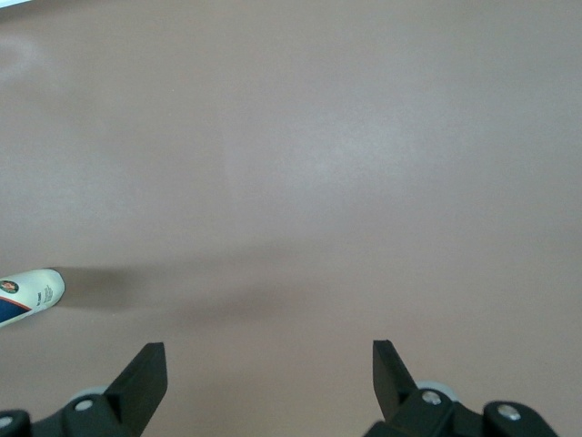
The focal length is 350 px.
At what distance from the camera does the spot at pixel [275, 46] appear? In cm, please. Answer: 60.2 cm
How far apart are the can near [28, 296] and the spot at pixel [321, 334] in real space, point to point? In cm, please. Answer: 48.6 cm
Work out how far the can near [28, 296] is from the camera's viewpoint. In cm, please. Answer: 54.9 cm
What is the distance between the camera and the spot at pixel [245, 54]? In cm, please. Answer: 60.3 cm
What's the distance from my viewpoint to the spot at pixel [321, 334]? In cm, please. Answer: 64.3 cm
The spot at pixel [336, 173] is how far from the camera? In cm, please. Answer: 61.8 cm
